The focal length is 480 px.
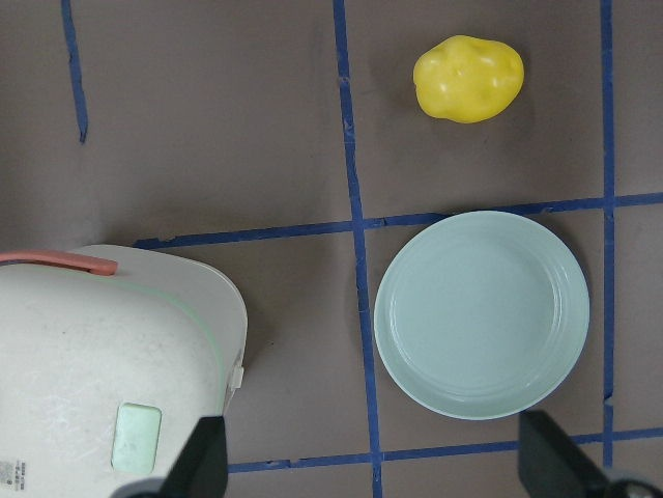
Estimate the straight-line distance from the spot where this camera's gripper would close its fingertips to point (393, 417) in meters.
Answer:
0.348

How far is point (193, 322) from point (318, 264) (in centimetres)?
17.5

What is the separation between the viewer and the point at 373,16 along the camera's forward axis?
0.429 m

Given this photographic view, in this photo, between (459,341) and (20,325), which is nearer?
(20,325)

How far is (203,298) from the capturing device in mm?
354

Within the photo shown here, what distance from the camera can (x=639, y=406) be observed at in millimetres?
484

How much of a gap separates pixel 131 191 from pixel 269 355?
0.678ft

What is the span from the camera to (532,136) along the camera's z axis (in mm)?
444

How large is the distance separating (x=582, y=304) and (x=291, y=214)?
28.8 centimetres

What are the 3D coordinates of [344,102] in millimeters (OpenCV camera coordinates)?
(6, -132, 440)

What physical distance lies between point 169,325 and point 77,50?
29.9cm

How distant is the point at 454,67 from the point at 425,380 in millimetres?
285

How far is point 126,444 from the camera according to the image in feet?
0.955

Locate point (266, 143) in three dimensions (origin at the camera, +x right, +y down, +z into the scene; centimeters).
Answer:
(-6.6, -9.5, 44.6)

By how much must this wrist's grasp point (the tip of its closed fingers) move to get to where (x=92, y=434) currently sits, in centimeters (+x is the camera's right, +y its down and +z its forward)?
(-16.0, 5.4, 13.0)

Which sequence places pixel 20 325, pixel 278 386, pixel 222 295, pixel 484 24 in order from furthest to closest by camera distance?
pixel 278 386 > pixel 484 24 > pixel 222 295 > pixel 20 325

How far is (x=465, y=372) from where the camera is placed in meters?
0.468

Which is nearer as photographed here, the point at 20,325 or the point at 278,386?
the point at 20,325

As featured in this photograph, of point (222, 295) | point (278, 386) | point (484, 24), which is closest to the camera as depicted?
point (222, 295)

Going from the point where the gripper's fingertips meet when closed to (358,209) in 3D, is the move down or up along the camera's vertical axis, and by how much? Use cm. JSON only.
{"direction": "up", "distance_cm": 9.5}

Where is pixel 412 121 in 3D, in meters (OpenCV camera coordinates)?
(0.069, -0.114, 0.443)

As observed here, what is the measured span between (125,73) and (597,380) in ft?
1.780

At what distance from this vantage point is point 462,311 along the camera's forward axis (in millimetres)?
460

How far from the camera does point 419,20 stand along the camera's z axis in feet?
1.409

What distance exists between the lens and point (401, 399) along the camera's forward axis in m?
0.483

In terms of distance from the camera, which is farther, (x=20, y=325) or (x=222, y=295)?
(x=222, y=295)

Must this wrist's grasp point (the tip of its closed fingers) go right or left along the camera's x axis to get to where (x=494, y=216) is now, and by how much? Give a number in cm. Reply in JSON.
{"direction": "right", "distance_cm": 13.3}
